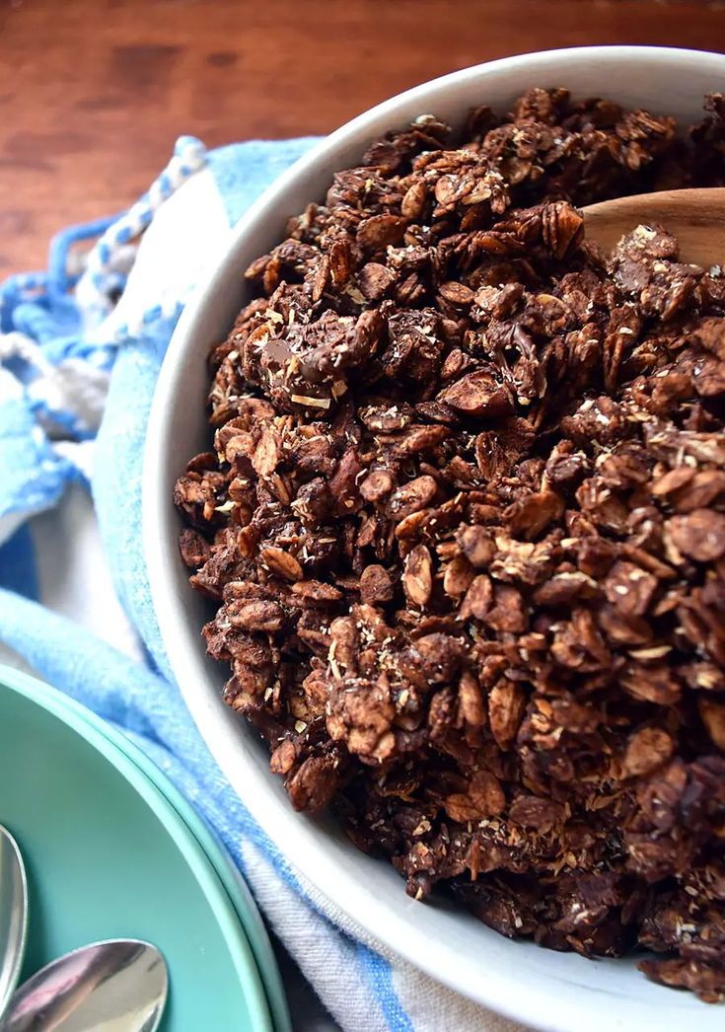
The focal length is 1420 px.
Q: Estimate the camera's range to the braided towel tassel at <127, 231>.
A: roughly 40.2 cm
Q: depth from camera for the spot at <715, 251>
A: roughly 32.3 cm
Q: Order the spot at <44, 765> and the spot at <510, 684> by distance to the camera: which is closest?
A: the spot at <510, 684>
